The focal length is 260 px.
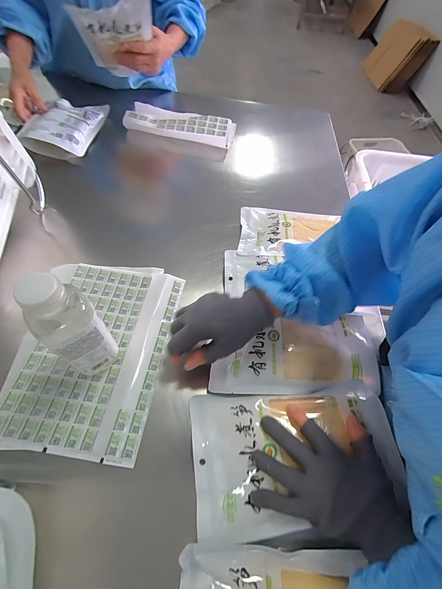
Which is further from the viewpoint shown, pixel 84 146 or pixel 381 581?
pixel 84 146

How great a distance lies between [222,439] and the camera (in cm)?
34.2

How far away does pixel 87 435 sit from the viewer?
345 mm

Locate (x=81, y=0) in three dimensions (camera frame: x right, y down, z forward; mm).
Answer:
(-337, -713, 637)

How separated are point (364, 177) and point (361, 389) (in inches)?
23.67

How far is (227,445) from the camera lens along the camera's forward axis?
0.34m

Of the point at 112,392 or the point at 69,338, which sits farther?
the point at 112,392

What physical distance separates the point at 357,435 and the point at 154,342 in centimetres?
30.2

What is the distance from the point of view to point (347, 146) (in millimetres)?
2069

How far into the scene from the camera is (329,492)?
0.28 metres

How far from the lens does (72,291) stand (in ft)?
0.99

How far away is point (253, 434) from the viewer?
337 millimetres

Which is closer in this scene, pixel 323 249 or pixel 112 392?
pixel 323 249

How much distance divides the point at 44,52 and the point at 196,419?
1.03 m

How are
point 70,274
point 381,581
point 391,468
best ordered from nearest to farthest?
point 381,581 → point 391,468 → point 70,274

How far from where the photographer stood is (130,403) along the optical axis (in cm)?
36.0

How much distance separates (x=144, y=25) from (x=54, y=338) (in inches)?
26.76

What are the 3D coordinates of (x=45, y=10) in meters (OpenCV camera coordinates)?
(-0.462, -0.748, 0.692)

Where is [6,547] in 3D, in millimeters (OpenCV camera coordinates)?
(-205, 241, 251)

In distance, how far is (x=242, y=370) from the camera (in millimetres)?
381

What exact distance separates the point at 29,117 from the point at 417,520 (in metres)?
1.03

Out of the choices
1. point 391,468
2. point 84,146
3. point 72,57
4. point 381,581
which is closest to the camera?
point 381,581

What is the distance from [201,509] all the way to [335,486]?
0.510 ft
